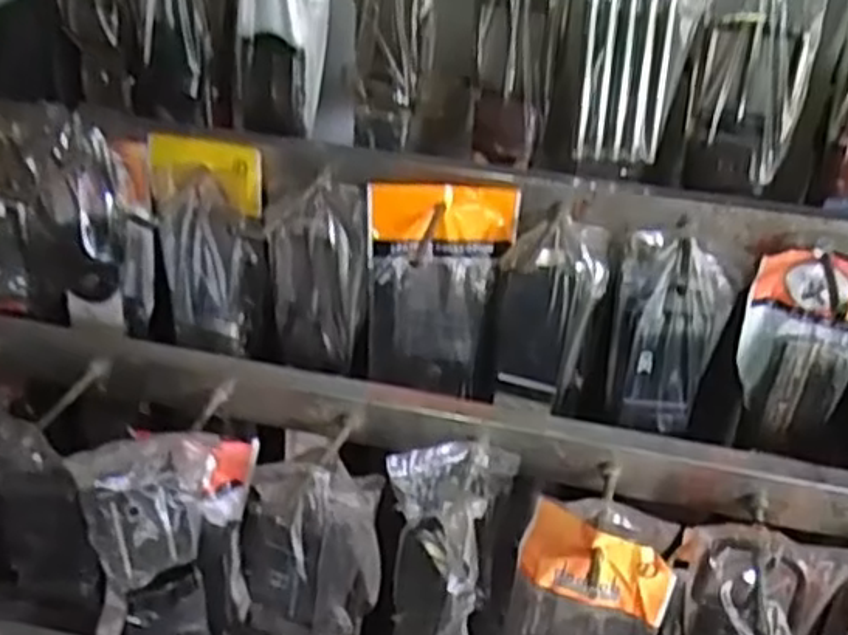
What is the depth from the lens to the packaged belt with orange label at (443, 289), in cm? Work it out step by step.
Opposite edges: (446, 182), (446, 395)
True size across the line of sight ≈ 12.4 cm
Size in the image = 395 − 182 = 213 px
Focal length ≈ 940 px
Distance from the camera = focal length × true size / size in the image = 940 × 12.4 / 213 = 54.7 cm
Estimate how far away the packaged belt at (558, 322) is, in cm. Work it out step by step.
Opposite edges: (562, 205), (536, 409)
True size across the line of sight ≈ 11.8 cm
Size in the image = √((562 − 536)² + (409 − 205)²) = 206 px
Distance from the camera = focal length × true size / size in the image = 940 × 11.8 / 206 = 53.8 cm
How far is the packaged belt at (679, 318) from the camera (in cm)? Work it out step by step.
Opposite edges: (688, 228), (651, 432)
True size across the line of sight ≈ 11.4 cm
Size in the image = √((688 − 651)² + (432 − 228)²) = 207 px
Distance from the camera = focal length × true size / size in the image = 940 × 11.4 / 207 = 51.8 cm
